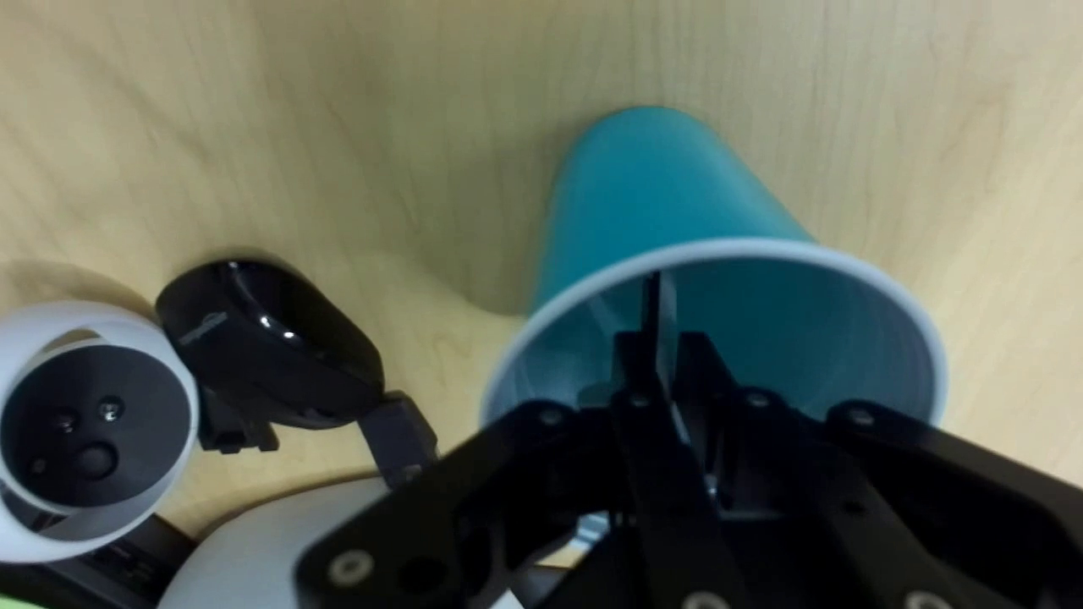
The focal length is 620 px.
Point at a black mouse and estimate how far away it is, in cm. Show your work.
Location: (268, 345)
Edges: (188, 270), (349, 421)
Span in pixels = sqrt((349 - 188)^2 + (421 - 270)^2) = 221 px
True span ≈ 8.6 cm
Depth = focal length * true span / span in pixels = 620 * 8.6 / 221 = 24.1 cm
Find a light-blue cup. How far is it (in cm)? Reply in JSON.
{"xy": [821, 331], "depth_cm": 16.9}
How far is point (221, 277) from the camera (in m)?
0.23
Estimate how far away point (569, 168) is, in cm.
20.8
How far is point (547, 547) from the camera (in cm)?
11.9
